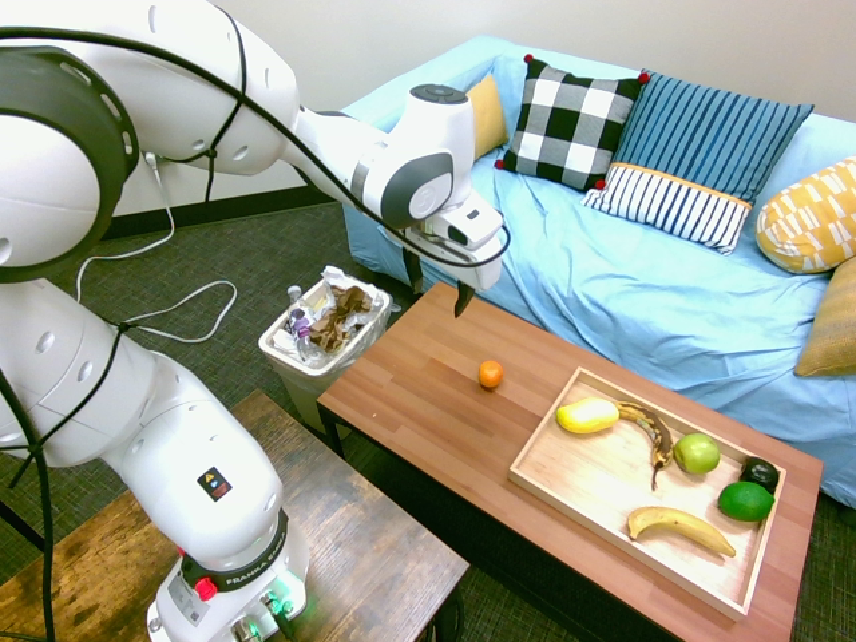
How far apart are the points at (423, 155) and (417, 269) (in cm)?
27.9
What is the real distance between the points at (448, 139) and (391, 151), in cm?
6.9
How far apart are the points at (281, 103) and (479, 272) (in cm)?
41.2
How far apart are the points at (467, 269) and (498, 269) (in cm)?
4.4
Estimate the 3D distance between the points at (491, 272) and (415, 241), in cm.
13.6
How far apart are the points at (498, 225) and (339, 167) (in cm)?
22.5
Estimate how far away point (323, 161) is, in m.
0.63
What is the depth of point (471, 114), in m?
0.64
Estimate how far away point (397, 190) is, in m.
0.59
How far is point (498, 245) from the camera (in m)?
0.74
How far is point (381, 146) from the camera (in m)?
0.62
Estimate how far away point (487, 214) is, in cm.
72.3
